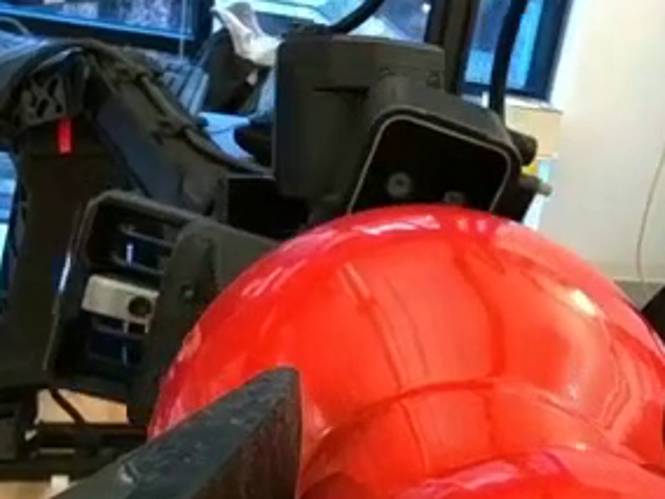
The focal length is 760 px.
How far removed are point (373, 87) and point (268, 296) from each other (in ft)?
0.502

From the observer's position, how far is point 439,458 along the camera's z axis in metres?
0.094

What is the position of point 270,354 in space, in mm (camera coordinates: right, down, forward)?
(-9, 16, 118)

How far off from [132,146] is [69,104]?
0.072 meters

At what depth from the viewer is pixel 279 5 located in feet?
8.906

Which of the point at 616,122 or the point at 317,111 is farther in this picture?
the point at 616,122

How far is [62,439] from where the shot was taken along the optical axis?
75.9cm

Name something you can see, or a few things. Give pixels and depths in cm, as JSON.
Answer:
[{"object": "shade", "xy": [436, 350], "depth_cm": 11.2}]

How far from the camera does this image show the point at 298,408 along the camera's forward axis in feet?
0.353

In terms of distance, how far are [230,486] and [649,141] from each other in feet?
8.540

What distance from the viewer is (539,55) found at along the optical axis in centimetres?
250.3

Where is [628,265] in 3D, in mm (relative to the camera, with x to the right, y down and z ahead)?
(1031, 56, 2559)

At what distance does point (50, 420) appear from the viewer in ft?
2.544

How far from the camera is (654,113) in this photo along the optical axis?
94.52 inches

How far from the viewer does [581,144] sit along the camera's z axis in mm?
2418

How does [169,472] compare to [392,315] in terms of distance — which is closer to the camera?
[169,472]

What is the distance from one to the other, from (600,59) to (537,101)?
0.238 metres

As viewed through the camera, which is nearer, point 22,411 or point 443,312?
point 443,312
